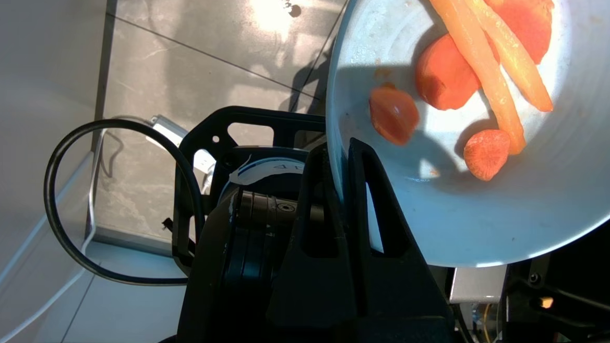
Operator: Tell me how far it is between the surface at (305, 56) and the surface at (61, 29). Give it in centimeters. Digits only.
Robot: 38.8
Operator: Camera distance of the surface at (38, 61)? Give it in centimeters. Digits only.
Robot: 39.4
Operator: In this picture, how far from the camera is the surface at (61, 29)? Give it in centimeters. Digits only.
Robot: 42.5
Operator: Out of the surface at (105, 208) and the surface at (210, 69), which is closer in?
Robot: surface at (210, 69)
